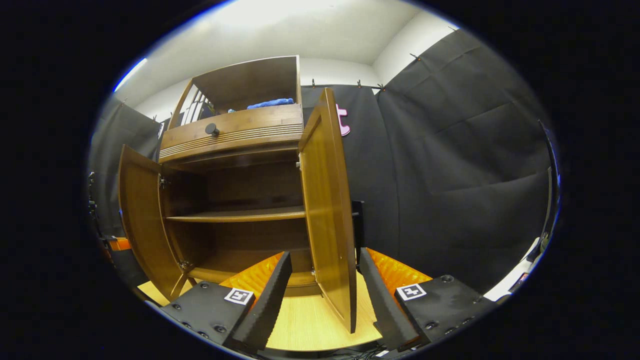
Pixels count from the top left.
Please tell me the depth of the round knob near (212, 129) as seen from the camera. It's about 0.364 metres away.
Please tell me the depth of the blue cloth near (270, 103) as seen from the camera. It's about 0.484 metres away.
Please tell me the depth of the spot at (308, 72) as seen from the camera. It's about 1.732 metres away.
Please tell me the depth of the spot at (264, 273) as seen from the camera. It's about 0.095 metres away.
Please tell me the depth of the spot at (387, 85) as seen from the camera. It's about 1.062 metres away.
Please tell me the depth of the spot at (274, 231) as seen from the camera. It's about 0.738 metres away.
